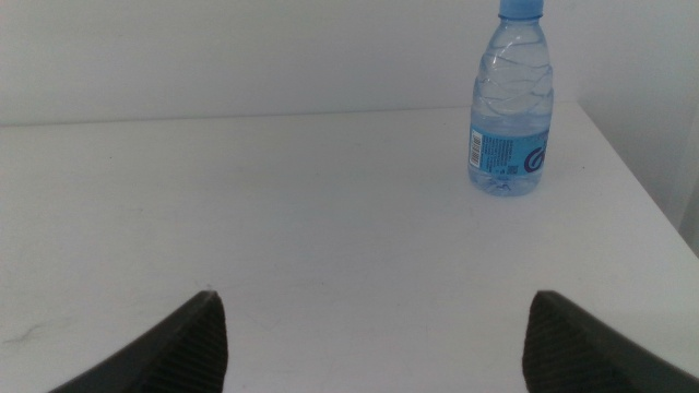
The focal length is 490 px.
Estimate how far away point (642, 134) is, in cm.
62.3
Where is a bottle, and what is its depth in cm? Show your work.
Location: (513, 86)
Edges: (473, 94), (551, 100)
Apparent size = sqrt((551 - 473)^2 + (100 - 94)^2) = 78 px
Real size: about 6.2 cm
Depth = focal length * real size / apparent size = 490 * 6.2 / 78 = 38.9 cm
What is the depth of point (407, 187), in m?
0.467
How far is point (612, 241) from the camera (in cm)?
37.8
